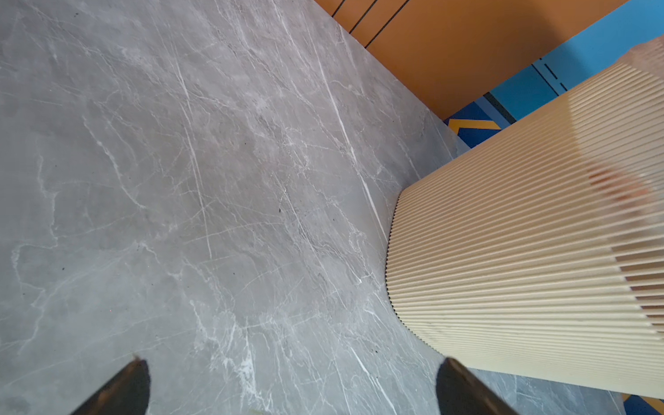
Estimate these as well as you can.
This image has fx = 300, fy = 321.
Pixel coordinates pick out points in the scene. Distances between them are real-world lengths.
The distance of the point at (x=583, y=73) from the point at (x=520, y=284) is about 41.8 cm.
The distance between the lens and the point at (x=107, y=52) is 24.4 cm.
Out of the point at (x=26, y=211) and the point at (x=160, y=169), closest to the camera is the point at (x=26, y=211).
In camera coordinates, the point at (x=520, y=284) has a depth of 24.7 cm.
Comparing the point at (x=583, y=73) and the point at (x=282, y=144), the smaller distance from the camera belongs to the point at (x=282, y=144).
